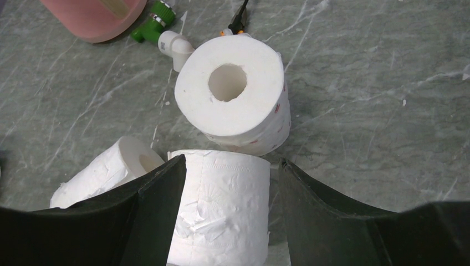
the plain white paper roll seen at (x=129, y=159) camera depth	26.4 cm
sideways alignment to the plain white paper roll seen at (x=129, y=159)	11.5 cm to the left
